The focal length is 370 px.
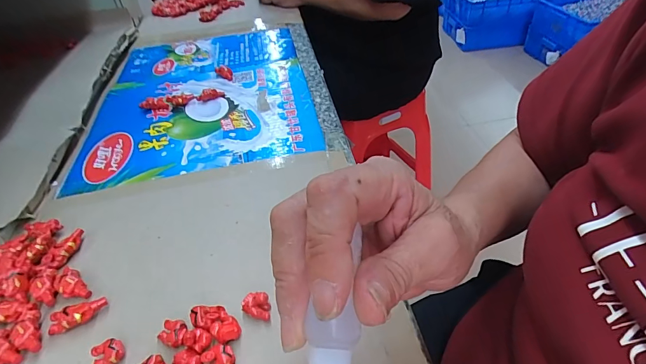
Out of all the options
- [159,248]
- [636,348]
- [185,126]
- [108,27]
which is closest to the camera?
[636,348]

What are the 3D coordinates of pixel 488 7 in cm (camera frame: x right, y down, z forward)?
(90.9, -95.4, 205.3)

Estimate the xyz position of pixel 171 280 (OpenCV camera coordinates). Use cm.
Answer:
(-12.4, 8.0, 30.5)

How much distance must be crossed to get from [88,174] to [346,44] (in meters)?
0.57

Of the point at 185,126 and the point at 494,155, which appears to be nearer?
the point at 494,155

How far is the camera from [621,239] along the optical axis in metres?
0.18

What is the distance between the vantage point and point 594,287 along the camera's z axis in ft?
0.62

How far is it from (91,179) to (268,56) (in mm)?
333

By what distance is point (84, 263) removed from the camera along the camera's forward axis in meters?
0.33

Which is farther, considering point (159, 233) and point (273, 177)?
point (273, 177)

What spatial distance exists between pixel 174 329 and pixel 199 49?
1.736 ft

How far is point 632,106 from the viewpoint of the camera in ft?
0.63

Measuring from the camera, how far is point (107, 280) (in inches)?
12.17

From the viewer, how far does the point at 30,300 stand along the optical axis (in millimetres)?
296

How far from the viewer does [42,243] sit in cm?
33.4

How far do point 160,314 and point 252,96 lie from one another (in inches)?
12.92

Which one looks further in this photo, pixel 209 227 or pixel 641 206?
pixel 209 227

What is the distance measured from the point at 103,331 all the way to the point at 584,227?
0.32 meters

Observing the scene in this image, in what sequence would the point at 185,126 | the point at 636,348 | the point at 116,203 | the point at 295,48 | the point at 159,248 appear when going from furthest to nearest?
the point at 295,48 > the point at 185,126 > the point at 116,203 > the point at 159,248 > the point at 636,348

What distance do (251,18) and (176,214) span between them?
21.17 inches

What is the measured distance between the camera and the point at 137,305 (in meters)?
0.29

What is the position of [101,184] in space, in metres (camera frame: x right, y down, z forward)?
(-0.243, 0.003, 0.411)

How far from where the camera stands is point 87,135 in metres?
0.49
